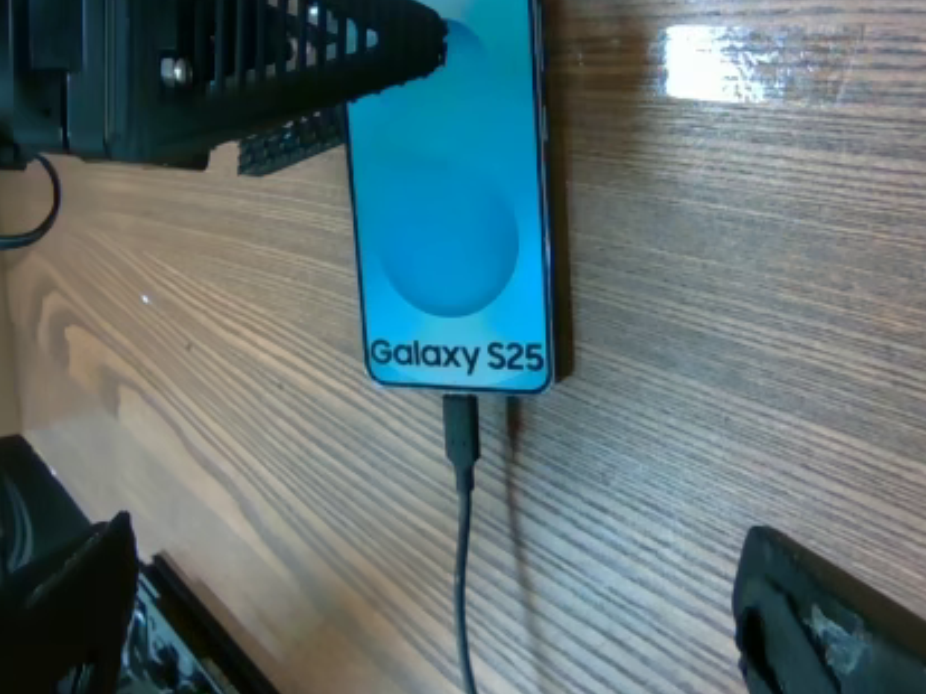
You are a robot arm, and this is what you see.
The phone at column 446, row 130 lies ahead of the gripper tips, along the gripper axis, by 6.3 inches.
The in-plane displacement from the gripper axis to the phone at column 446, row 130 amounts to 0.1 inches to the right and 0.9 inches up.
